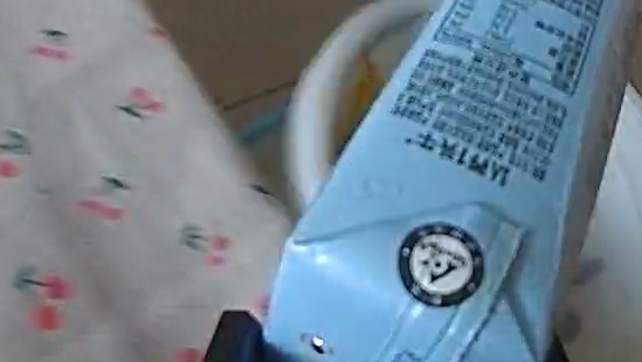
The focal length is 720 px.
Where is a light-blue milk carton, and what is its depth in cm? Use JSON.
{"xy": [420, 281], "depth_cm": 9.0}
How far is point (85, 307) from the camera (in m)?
0.17
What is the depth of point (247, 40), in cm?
60.0
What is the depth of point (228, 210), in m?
0.20
